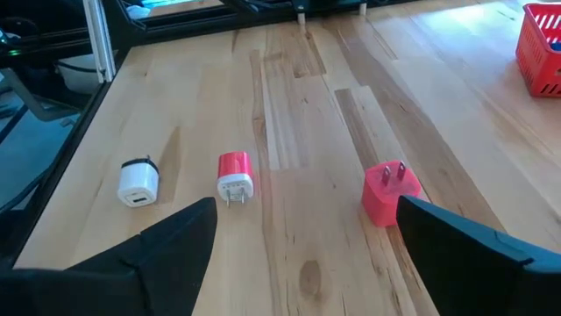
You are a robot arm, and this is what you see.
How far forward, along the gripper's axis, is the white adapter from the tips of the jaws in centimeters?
Approximately 13.2 cm.
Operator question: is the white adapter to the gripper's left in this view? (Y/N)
Y.
